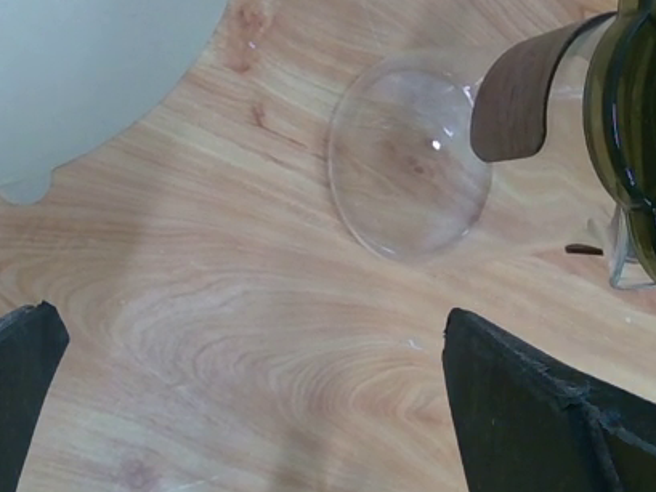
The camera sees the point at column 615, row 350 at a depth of fourteen inches.
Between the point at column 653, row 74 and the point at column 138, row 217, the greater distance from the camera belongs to the point at column 138, row 217.
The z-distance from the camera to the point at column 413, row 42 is twelve inches.
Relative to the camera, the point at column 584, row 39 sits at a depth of seven inches.
